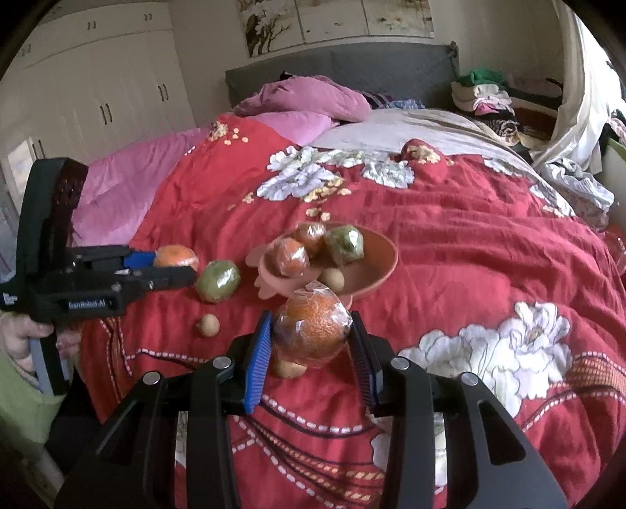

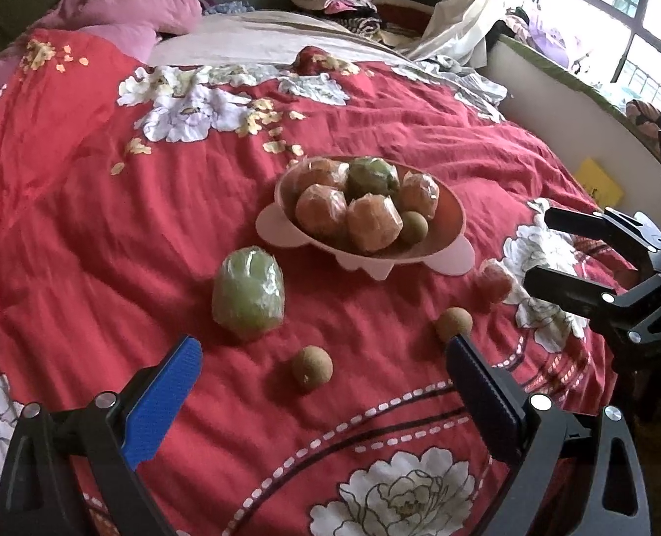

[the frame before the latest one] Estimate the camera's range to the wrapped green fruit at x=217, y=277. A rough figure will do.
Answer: About 247 mm.
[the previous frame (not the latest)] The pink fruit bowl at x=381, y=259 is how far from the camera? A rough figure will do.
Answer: That's 237 mm.
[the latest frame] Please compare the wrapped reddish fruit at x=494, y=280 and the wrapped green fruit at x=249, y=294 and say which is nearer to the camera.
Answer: The wrapped green fruit is closer to the camera.
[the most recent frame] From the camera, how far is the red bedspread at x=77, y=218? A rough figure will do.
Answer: Looks like 184 mm.
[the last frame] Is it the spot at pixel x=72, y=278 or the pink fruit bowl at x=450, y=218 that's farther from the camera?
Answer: The pink fruit bowl at x=450, y=218 is farther.
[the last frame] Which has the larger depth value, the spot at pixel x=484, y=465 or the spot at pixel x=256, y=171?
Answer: The spot at pixel x=256, y=171, I'd say.
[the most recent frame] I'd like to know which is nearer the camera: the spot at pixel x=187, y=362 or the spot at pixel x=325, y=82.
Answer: The spot at pixel x=187, y=362 is closer.
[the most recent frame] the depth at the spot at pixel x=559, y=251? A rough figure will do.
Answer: Somewhere near 265 mm.
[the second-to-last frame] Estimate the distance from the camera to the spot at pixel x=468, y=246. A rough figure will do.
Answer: It's 221 mm away.
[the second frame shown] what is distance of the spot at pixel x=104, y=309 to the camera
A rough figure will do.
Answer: Depth: 155 mm.
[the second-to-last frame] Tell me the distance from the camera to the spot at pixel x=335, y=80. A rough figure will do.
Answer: Roughly 1574 mm from the viewpoint.
